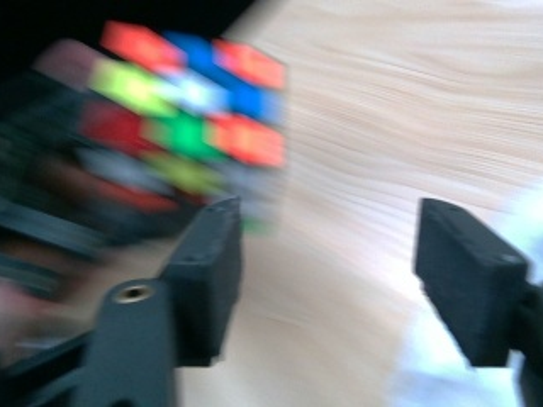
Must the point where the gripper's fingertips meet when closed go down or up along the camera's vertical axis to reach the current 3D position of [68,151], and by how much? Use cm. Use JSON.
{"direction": "up", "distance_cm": 3.1}

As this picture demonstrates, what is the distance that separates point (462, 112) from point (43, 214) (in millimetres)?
238

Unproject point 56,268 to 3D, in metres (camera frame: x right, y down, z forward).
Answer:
(-0.087, 0.027, 0.156)

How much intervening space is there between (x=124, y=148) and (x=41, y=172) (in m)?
0.040

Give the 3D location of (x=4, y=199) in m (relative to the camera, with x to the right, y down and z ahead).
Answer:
(-0.113, -0.002, 0.164)

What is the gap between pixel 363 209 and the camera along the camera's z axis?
230mm

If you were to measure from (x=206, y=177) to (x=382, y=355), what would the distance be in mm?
120

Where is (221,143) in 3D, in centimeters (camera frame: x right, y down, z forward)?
(-2.1, -2.6, 16.2)

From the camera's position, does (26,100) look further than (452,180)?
No

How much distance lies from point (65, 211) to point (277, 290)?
0.409 feet

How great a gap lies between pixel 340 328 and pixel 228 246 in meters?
0.134

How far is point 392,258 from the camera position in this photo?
0.658ft

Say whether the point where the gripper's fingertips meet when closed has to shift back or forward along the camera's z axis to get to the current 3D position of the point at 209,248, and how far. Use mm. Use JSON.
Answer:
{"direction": "back", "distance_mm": 35}

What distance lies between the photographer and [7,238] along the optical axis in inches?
6.44

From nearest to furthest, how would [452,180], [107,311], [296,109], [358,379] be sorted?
[107,311], [358,379], [452,180], [296,109]

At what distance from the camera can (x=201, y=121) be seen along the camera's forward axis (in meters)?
0.164

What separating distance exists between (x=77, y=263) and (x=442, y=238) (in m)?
0.141

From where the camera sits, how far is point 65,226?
159 mm

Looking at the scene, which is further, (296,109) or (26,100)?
(296,109)

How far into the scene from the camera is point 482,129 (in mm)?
213

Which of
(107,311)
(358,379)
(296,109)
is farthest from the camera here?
(296,109)

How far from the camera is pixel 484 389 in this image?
0.145 meters

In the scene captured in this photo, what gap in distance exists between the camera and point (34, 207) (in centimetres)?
16.7

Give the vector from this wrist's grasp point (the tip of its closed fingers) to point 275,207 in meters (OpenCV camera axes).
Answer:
(-0.014, -0.003, 0.165)

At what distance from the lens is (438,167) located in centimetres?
21.6

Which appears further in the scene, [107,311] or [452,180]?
[452,180]

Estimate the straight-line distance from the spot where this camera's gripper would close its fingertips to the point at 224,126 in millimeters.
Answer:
76
